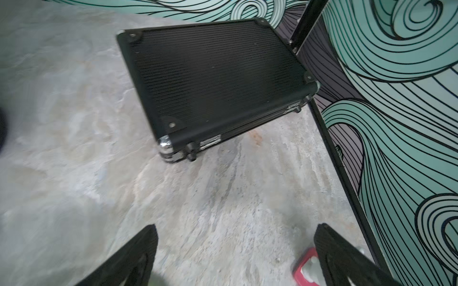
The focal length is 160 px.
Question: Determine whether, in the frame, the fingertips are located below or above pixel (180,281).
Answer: above

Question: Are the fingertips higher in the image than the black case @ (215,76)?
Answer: no

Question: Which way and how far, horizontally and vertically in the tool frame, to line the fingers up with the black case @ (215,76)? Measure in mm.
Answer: left by 30 / up by 60

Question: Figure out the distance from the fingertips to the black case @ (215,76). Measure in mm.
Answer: 218

